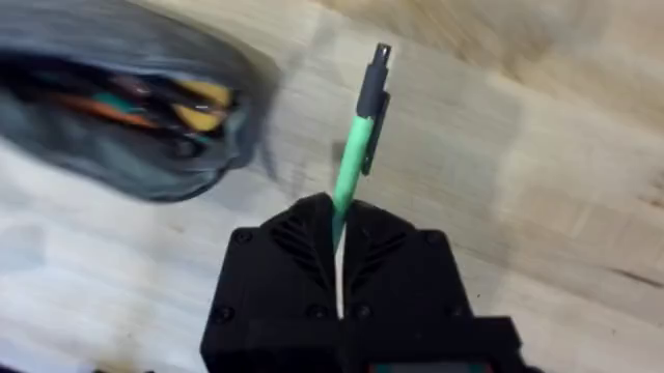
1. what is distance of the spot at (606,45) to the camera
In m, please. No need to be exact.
I'd say 0.25 m.
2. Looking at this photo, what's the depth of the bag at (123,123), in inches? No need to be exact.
Roughly 11 in.
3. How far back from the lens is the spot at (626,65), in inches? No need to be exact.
10 in, roughly.
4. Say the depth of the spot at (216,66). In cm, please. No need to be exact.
That's 21 cm.
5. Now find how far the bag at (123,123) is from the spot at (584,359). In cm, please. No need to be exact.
Approximately 43 cm.
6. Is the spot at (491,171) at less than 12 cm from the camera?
no
